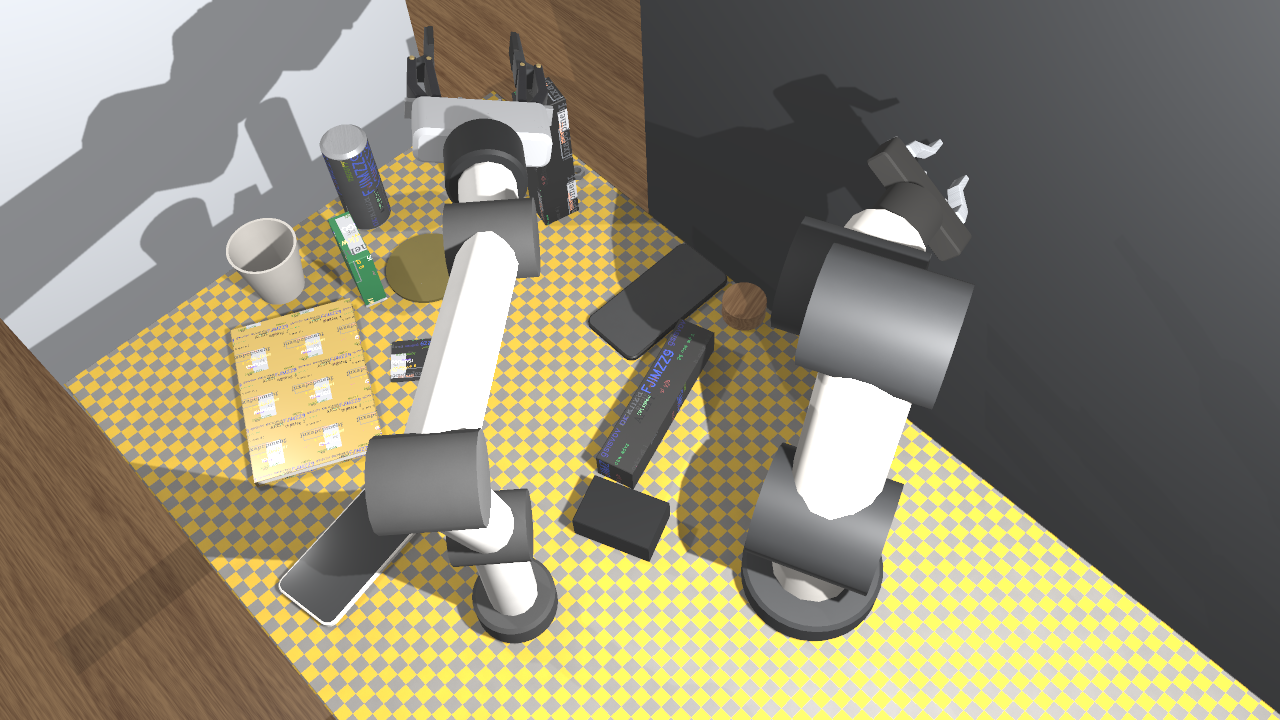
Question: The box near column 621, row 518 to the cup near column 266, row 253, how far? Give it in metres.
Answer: 0.54 metres

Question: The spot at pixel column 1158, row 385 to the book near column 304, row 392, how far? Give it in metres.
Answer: 0.97 metres

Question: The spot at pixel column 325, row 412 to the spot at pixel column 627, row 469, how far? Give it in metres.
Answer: 0.34 metres

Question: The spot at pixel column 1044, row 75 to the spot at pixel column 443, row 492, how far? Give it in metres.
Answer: 0.80 metres

